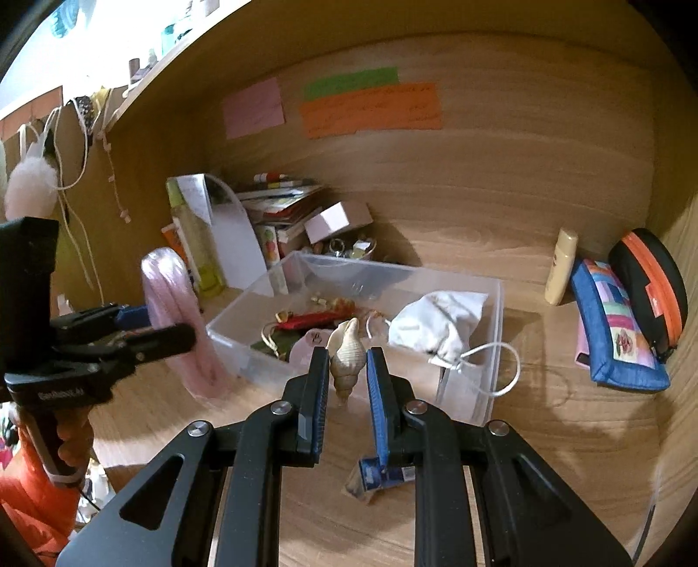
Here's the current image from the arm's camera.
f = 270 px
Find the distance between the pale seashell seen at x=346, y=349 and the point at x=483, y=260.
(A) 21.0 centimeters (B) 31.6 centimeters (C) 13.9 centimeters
(B) 31.6 centimeters
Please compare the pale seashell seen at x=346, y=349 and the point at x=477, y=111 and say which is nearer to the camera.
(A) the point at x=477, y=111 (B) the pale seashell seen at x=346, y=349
(B) the pale seashell seen at x=346, y=349
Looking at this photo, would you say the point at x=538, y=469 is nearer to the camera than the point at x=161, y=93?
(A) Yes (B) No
(A) Yes
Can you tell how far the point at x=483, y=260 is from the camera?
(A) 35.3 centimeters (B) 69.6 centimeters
(A) 35.3 centimeters
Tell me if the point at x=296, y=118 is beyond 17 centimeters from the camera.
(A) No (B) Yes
(B) Yes
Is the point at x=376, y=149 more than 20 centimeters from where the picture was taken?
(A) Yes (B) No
(A) Yes
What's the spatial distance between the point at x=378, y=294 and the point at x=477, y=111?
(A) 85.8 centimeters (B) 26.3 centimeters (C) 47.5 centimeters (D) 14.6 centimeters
(B) 26.3 centimeters
